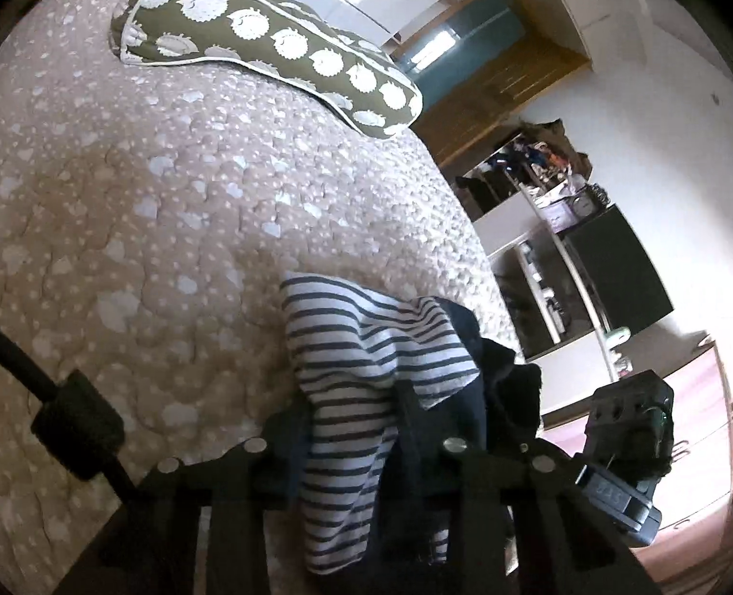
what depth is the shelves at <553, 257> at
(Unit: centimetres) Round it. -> 146 cm
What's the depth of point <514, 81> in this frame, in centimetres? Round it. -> 190 cm
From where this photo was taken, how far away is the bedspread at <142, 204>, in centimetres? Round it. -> 11 cm
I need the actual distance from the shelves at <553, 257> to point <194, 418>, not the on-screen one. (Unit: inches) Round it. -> 71 in
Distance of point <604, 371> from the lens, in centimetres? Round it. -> 102 cm
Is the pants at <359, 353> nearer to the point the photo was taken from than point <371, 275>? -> yes
